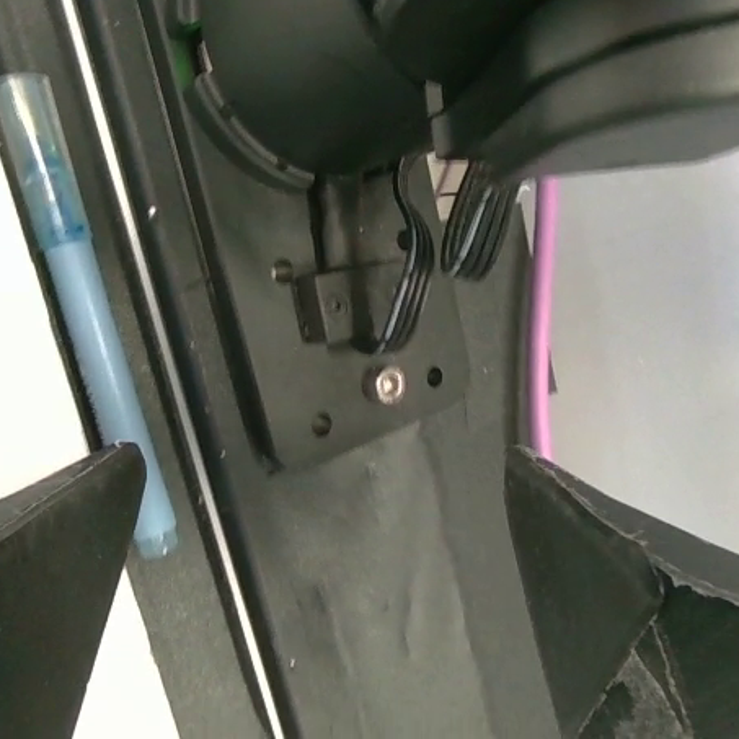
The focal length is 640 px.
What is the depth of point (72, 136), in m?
0.146
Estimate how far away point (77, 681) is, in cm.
11.5
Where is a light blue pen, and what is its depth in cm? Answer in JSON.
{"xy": [25, 106], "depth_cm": 13.7}
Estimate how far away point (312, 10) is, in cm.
10.7
